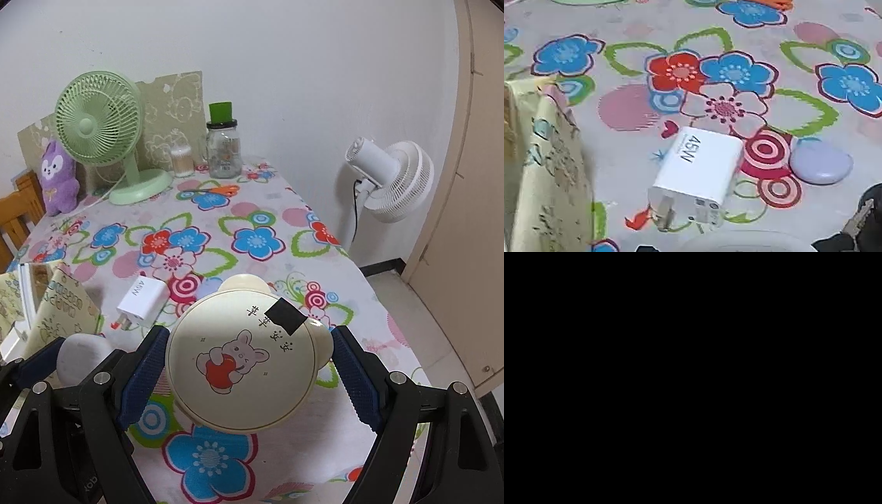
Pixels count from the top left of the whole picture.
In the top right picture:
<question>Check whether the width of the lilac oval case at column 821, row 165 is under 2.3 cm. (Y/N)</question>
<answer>N.</answer>
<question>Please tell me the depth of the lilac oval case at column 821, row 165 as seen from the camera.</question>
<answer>Approximately 10.8 in.</answer>
